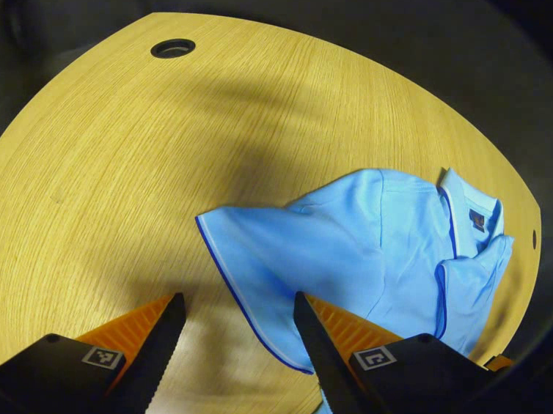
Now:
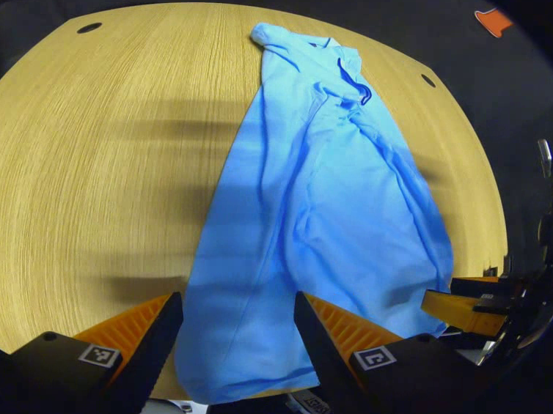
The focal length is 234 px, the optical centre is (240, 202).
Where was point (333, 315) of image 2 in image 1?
on the gripper
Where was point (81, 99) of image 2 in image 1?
[149, 262]
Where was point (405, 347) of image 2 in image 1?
on the gripper
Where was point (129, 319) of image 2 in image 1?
on the gripper
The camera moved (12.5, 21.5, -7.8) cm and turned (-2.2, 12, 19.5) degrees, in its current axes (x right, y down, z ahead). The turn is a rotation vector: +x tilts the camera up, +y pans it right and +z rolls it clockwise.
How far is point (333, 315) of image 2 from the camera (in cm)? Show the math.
Match in image 1: it moves with the camera, so can't triangulate
Estimated depth ~ 11.2 cm
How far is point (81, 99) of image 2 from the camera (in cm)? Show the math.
Match in image 1: (149, 262)
Lens distortion: too large to triangulate
Estimated depth ~ 21.8 cm
